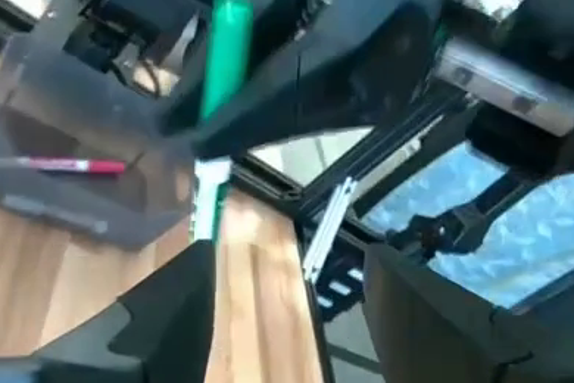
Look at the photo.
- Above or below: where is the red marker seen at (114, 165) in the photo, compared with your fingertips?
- above
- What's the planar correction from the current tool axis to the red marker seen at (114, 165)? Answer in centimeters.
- 16.1 cm to the left / 9.6 cm down
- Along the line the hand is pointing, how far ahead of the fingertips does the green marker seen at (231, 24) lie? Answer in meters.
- 0.051 m
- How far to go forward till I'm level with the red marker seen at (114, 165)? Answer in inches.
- 14.9 in
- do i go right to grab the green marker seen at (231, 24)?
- no
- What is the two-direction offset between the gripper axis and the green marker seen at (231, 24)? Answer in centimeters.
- 1.8 cm to the left / 5.2 cm up
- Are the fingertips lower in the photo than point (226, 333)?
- no
